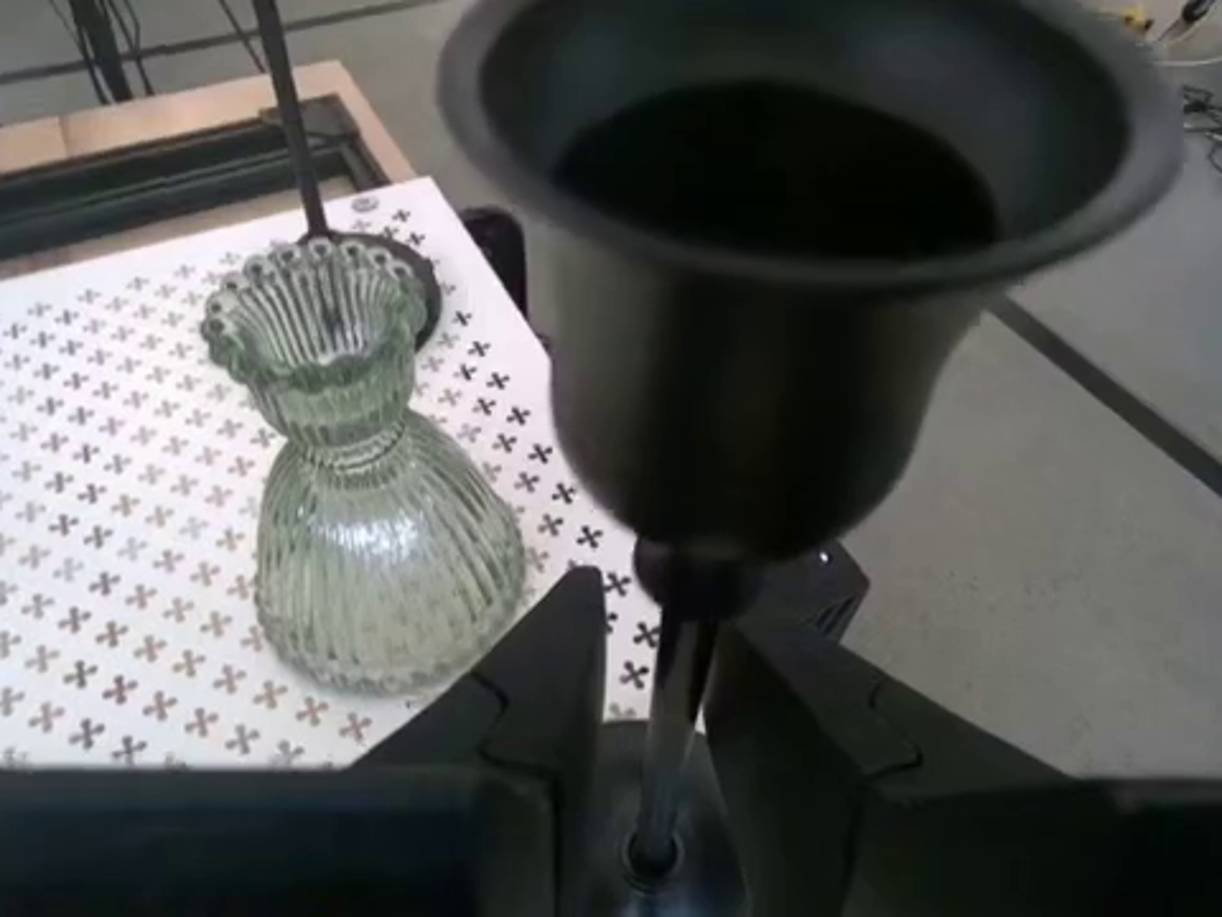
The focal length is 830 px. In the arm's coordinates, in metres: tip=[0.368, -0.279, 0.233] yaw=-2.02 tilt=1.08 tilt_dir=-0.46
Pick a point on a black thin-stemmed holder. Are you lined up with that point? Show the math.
Black thin-stemmed holder: pixel (286, 85)
Where the gripper would land, going straight down: (616, 817)
Offset right in the picture ≈ -0.085 m
Offset up in the picture ≈ 0.154 m
Picture right, in the arm's axes = (cos(yaw), sin(yaw)) = (cos(-2.02), sin(-2.02)) = (-0.434, -0.901)
Picture up, in the arm's axes = (-sin(yaw), cos(yaw)) = (0.901, -0.434)
Move = offset right × picture right + offset up × picture up = -0.085 × (-0.434, -0.901) + 0.154 × (0.901, -0.434) = (0.176, 0.010) m
New position = tip + move = (0.368, -0.279) + (0.176, 0.010) = (0.544, -0.269) m
Length of the move = √(0.176² + 0.010²) = 0.176 m
Lined up (within 0.02 m)? 0.176 ≥ 0.02, so no
